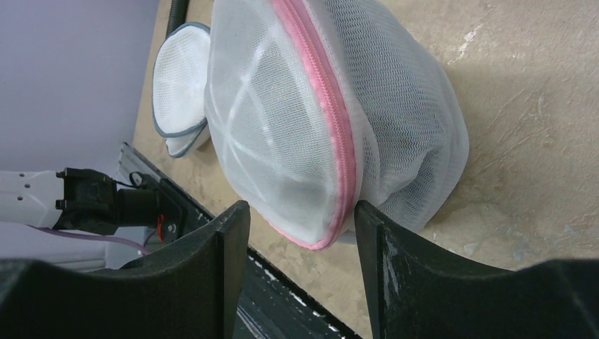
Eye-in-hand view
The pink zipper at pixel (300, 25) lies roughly 0.079 m from the fingertips.
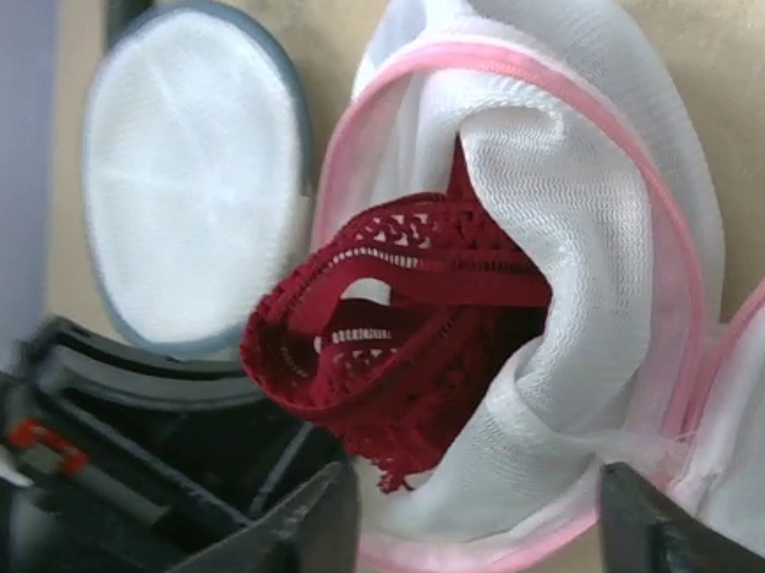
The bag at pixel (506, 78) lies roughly 0.079 m from the fingertips.
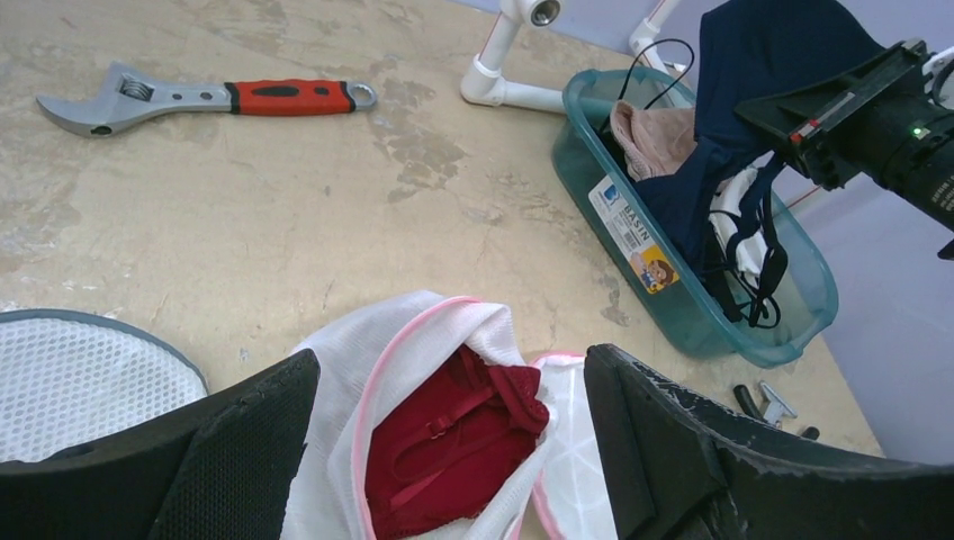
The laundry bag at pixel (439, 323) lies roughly 0.157 m from the fingertips.
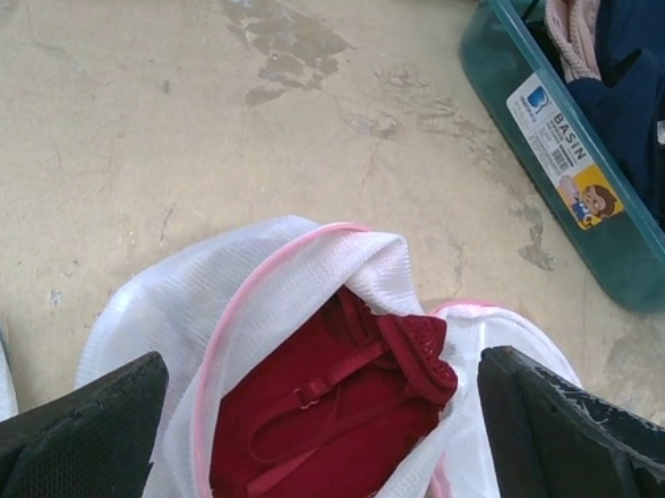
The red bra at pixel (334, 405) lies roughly 0.135 m from the fingertips.
